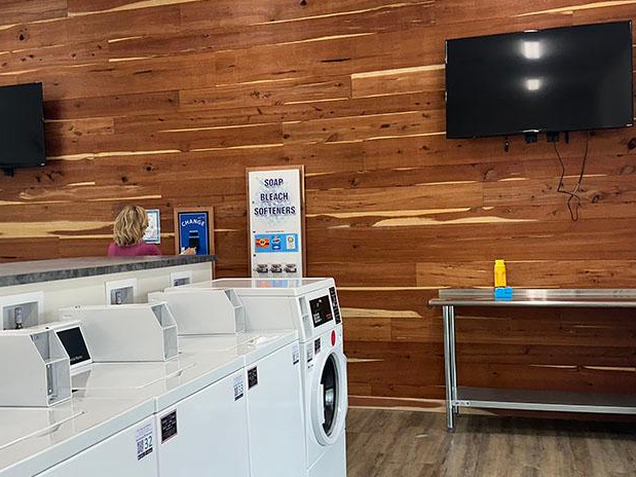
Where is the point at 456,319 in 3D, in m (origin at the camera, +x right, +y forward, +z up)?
(0.90, 4.64, -0.52)

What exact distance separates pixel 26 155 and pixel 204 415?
4075 millimetres

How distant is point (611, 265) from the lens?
4352 millimetres

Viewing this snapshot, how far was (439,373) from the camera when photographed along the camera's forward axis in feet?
15.3

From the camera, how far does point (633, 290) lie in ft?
13.9

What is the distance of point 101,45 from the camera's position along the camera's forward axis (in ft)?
17.5

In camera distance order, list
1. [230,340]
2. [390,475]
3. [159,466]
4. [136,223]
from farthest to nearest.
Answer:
[136,223]
[390,475]
[230,340]
[159,466]

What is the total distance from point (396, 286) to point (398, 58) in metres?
1.50

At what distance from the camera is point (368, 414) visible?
15.3ft

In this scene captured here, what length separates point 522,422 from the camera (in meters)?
4.41

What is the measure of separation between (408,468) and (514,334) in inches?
52.0

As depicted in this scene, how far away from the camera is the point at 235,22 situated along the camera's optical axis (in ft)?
16.5

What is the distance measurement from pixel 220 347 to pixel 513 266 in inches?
101

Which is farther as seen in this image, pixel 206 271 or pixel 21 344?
pixel 206 271

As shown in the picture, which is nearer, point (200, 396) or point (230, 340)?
point (200, 396)

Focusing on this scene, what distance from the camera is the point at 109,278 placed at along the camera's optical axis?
300 centimetres

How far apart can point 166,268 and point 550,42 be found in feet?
8.70

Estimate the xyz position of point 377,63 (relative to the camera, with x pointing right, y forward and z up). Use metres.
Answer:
(0.39, 4.75, 1.16)

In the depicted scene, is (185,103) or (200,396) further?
(185,103)

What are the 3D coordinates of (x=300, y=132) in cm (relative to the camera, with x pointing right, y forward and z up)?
(-12, 491, 73)

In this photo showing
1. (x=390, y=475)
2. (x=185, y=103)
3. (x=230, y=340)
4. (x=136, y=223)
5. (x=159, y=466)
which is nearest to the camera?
(x=159, y=466)

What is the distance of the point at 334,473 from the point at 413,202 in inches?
79.3

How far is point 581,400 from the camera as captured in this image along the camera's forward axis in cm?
410
